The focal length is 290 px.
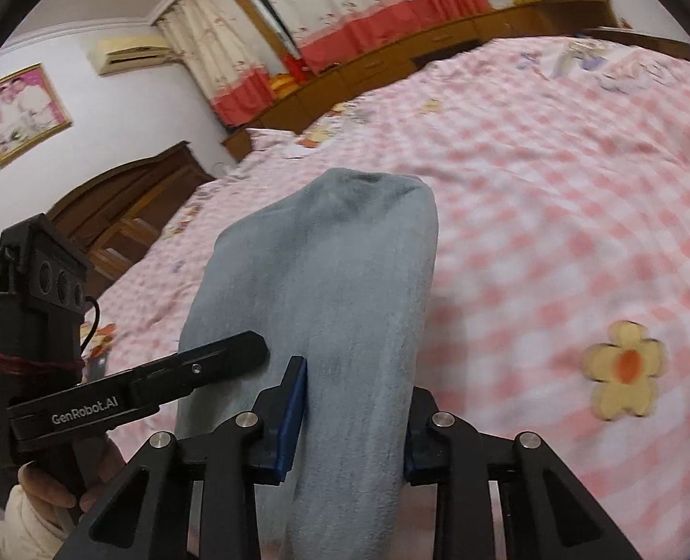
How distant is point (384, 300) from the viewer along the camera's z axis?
0.11 meters

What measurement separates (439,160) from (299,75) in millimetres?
2343

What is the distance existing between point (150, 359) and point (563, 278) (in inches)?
20.90

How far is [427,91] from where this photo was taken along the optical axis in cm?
53.3

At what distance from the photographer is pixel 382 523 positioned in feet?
0.19

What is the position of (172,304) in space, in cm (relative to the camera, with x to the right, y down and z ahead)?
(-37.8, 5.0, 56.3)

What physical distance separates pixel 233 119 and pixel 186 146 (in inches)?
23.76

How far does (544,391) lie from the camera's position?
11.2 centimetres

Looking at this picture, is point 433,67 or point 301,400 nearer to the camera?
point 301,400

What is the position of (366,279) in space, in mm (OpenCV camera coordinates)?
(9, 0, 120)

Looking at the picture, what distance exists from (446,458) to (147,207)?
1688mm

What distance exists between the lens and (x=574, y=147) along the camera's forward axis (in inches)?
8.59

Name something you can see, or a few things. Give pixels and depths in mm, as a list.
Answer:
- pants [338,265]: 138 mm

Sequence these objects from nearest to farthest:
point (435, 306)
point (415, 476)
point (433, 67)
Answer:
point (415, 476) < point (435, 306) < point (433, 67)

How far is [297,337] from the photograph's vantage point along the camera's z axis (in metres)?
0.12

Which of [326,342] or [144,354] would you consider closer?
[326,342]

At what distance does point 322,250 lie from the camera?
152 millimetres

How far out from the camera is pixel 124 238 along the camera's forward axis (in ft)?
3.60
